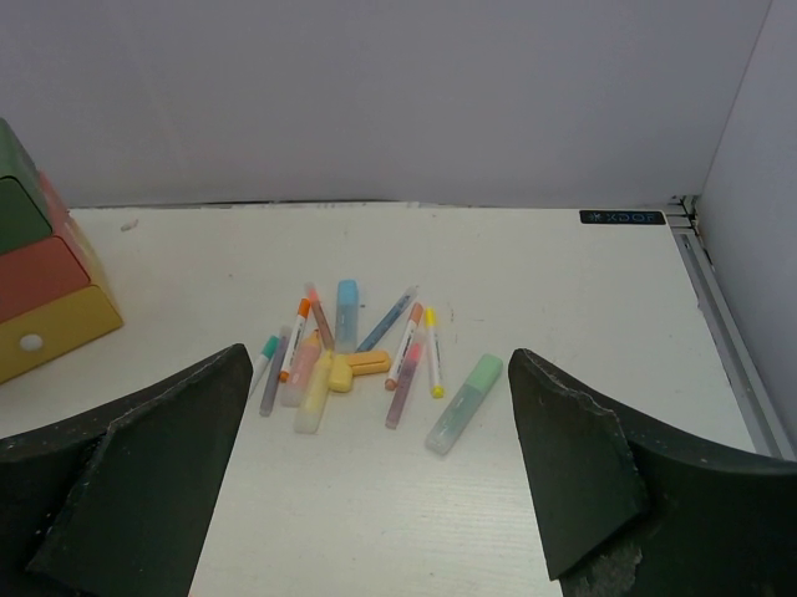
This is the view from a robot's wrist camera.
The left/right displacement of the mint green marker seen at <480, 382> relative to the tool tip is 8.6 centimetres right.
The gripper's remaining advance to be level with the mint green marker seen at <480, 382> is 16.6 centimetres.
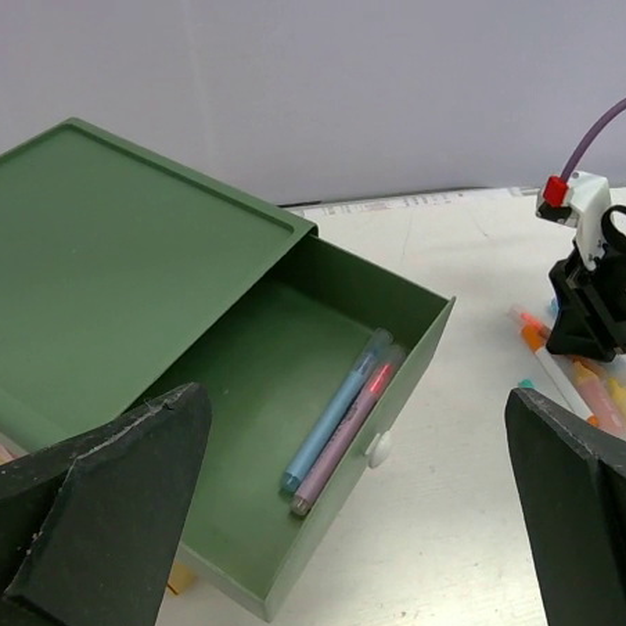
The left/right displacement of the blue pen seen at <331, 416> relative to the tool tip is 2.0 centimetres left.
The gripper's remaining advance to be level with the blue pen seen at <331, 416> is 8.0 centimetres.
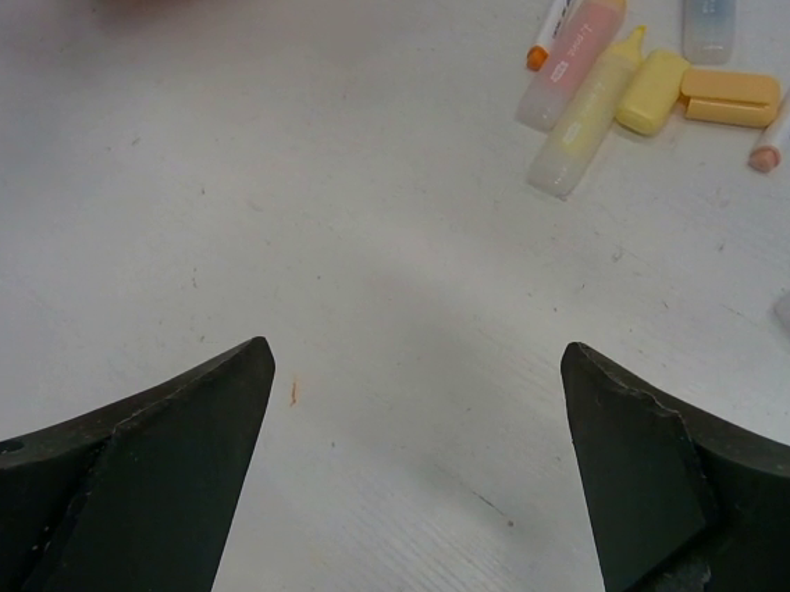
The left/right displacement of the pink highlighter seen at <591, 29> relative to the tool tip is 8.5 centimetres right.
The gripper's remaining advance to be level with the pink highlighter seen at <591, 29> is 20.6 centimetres.
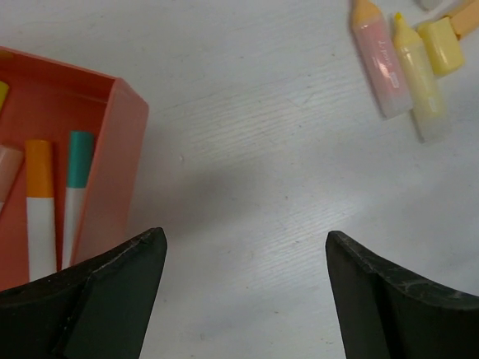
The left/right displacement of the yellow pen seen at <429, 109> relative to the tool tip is 14.3 centimetres right.
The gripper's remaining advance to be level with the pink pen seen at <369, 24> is 17.7 centimetres.
